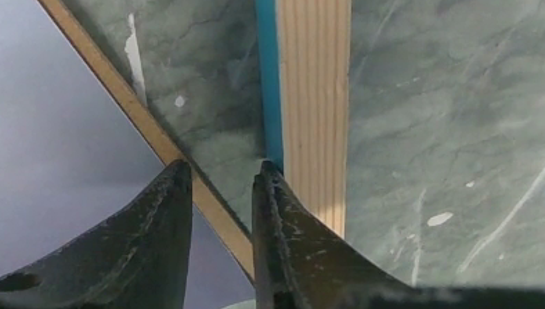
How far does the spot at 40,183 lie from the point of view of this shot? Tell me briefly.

Approximately 14.0 cm.

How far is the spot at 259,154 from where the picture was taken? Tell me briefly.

Depth: 15.8 cm.

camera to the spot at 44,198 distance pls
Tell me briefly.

Depth: 14.4 cm.

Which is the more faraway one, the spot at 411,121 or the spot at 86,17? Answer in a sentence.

The more distant is the spot at 411,121.

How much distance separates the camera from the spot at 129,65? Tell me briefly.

Somewhere near 13.2 cm.

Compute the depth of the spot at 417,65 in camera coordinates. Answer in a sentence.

That's 15.1 cm.

